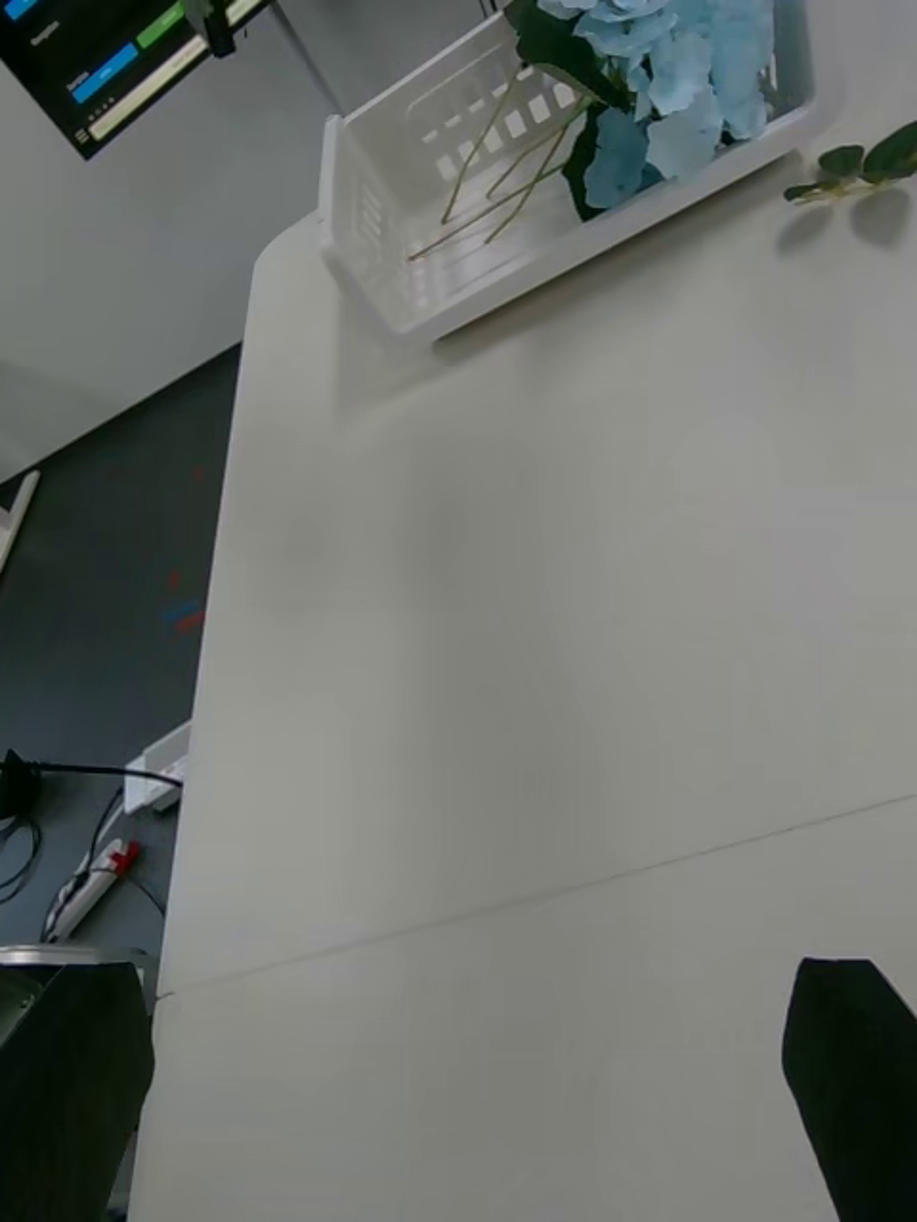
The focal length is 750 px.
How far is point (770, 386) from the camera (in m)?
0.43
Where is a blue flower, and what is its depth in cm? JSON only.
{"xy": [619, 163], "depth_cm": 52.6}
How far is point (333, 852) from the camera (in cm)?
41.7
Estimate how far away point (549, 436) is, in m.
0.51
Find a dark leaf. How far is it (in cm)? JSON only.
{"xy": [851, 159], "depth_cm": 49.1}
